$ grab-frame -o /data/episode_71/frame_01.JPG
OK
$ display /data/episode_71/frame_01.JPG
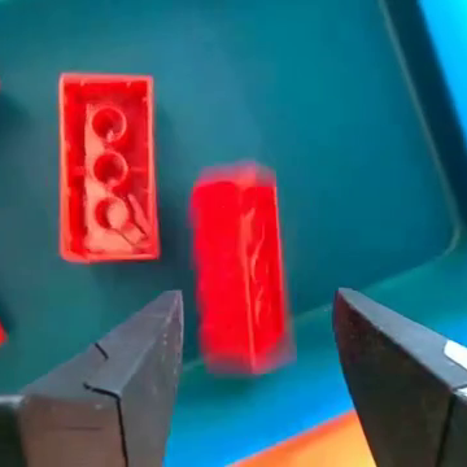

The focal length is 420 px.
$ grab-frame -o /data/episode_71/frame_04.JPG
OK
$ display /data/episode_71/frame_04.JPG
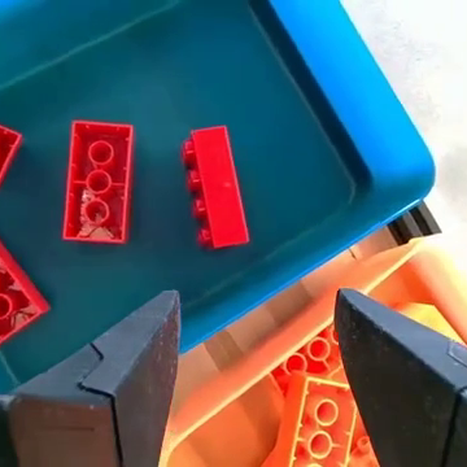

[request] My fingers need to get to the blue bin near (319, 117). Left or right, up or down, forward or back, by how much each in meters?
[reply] Relative to the jaws and in their own frame, the blue bin near (319, 117) is 0.054m to the right, 0.031m up and 0.191m forward.
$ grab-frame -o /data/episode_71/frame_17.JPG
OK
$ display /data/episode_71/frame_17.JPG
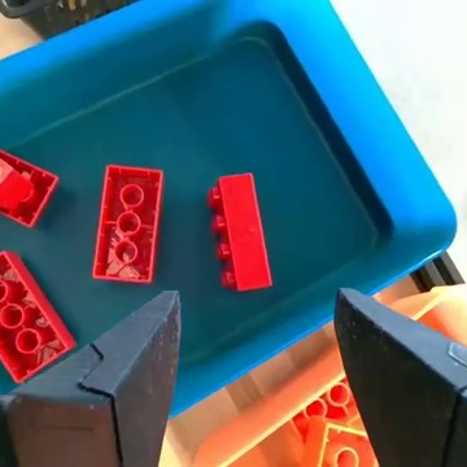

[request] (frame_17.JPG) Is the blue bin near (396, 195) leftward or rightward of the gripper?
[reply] To grasp the blue bin near (396, 195), the jaws have to slide right.
